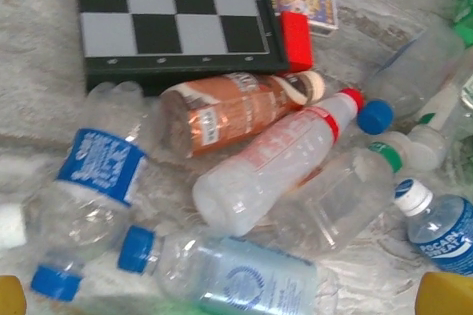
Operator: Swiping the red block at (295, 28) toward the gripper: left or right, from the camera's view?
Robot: Left
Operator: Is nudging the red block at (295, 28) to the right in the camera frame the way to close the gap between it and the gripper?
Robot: No
